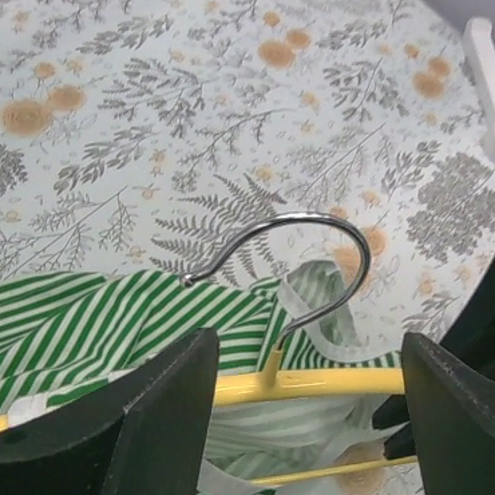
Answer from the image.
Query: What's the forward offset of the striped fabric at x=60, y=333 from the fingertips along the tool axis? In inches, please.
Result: 4.3
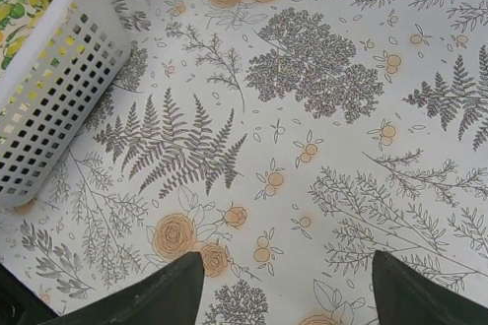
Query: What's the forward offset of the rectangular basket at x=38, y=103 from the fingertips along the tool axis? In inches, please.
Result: 7.1
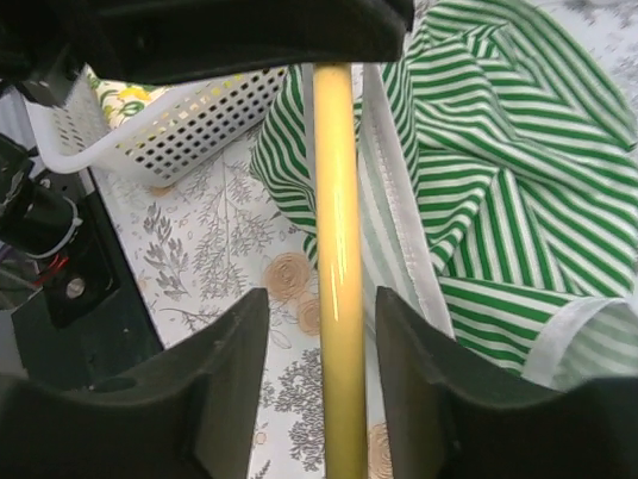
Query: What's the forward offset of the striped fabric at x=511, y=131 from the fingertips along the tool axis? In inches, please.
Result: 6.5
